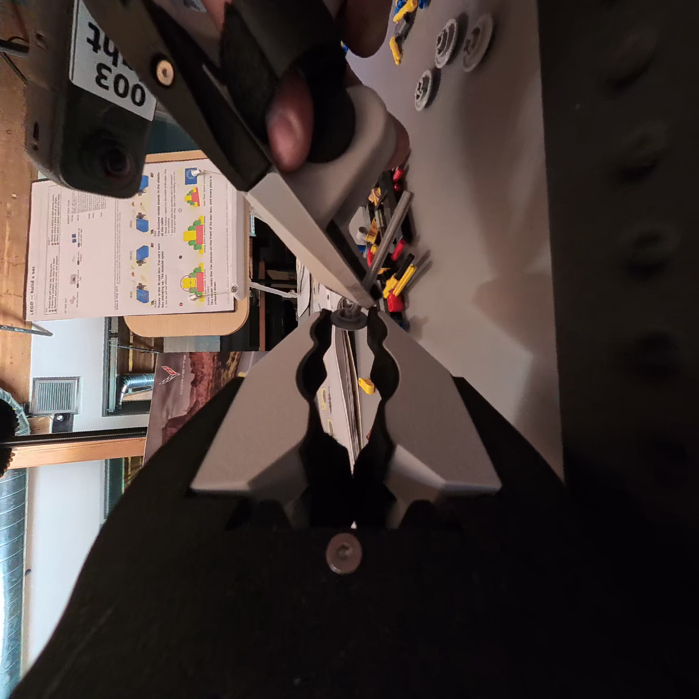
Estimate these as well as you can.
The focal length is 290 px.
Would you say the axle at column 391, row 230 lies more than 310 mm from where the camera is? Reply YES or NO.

NO

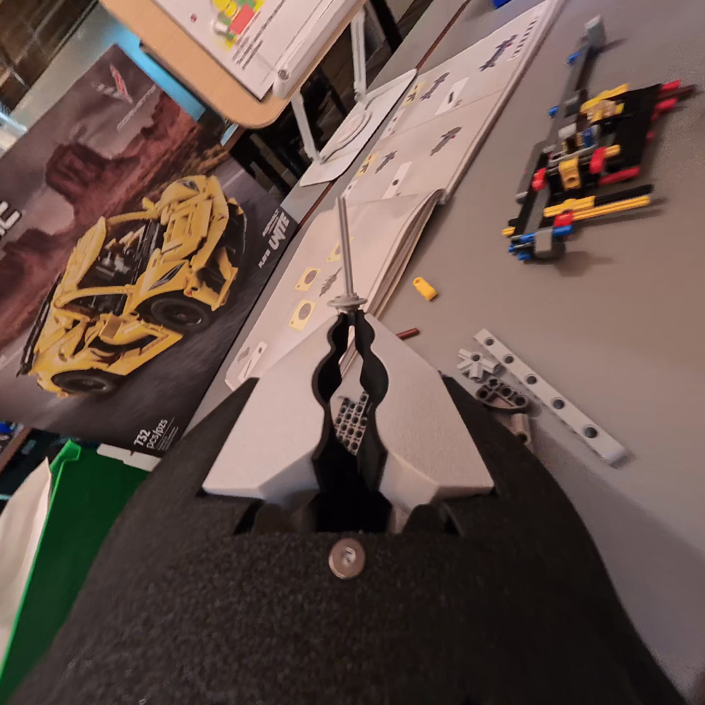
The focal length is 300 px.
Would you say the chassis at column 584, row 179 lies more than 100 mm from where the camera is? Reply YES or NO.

YES

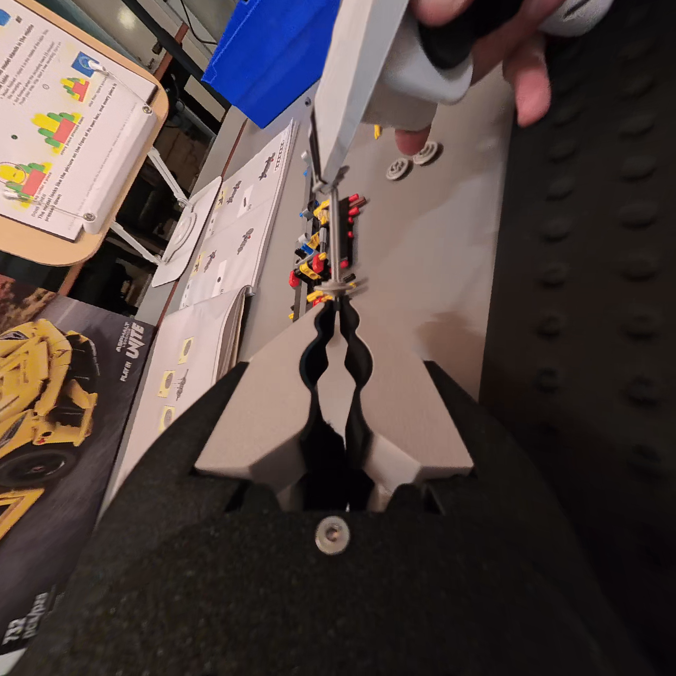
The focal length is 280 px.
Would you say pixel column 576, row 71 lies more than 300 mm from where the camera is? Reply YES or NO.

NO

